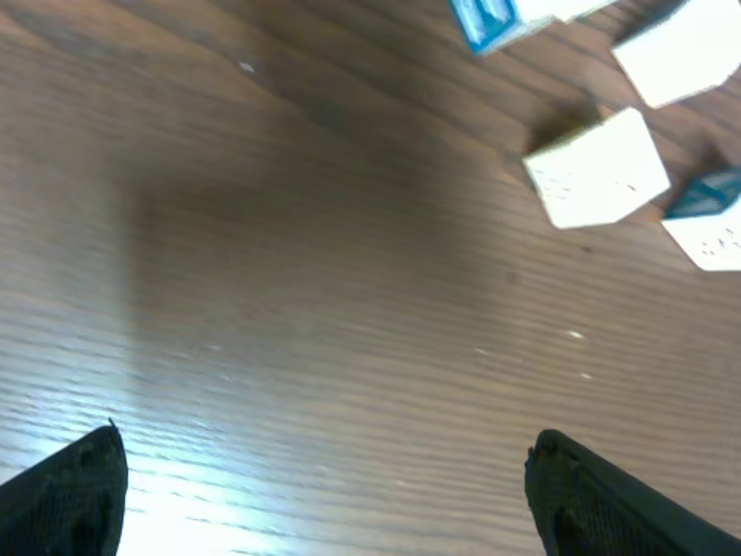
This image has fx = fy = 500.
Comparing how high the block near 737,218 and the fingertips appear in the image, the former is higher.
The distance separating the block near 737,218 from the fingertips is 7.7 inches.
